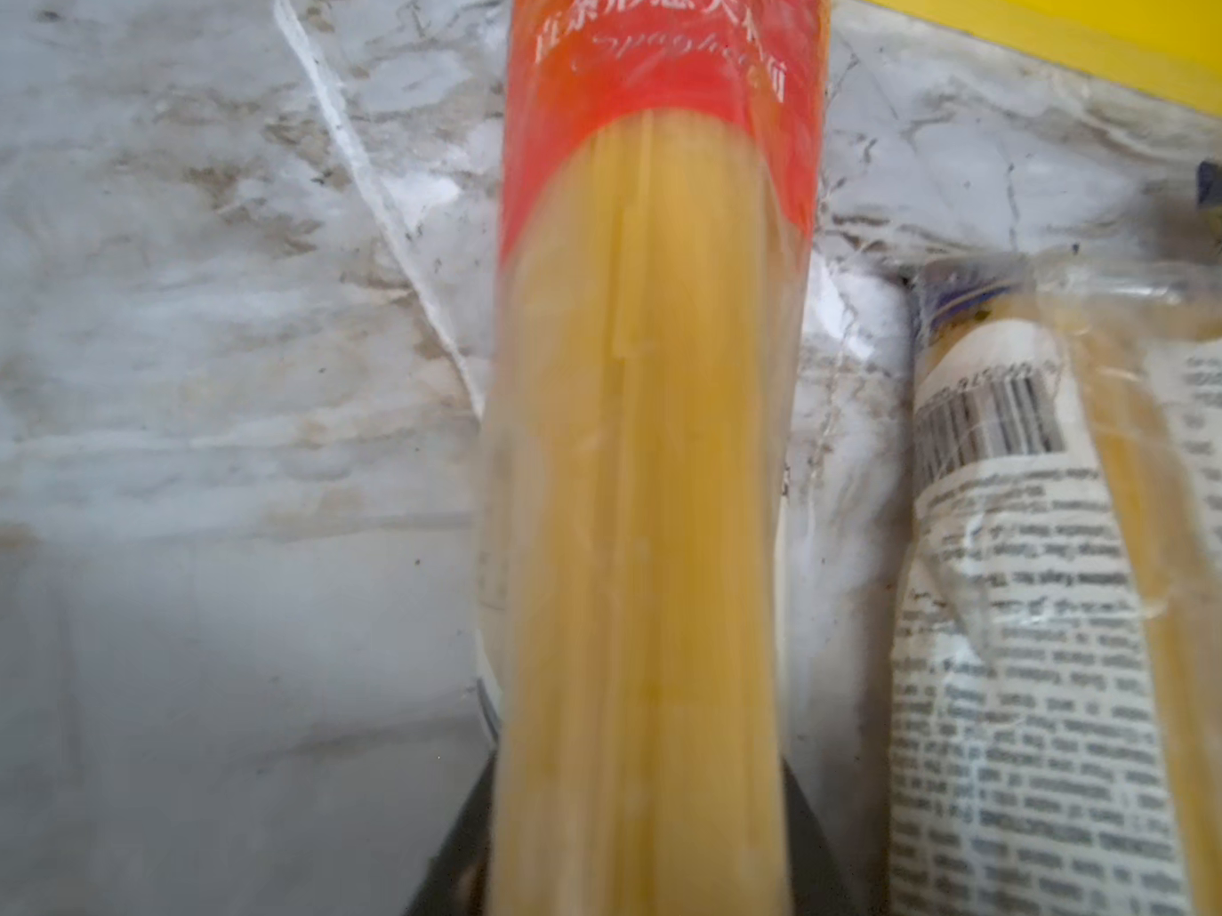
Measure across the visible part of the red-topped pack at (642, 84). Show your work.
Physical span ≈ 5.8 cm
Endpoints: (508, 78), (824, 93)
Span in the image = sqrt((824 - 508)^2 + (93 - 78)^2) = 316 px
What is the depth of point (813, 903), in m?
0.069
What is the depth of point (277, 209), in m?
0.146
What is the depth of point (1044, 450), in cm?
11.1
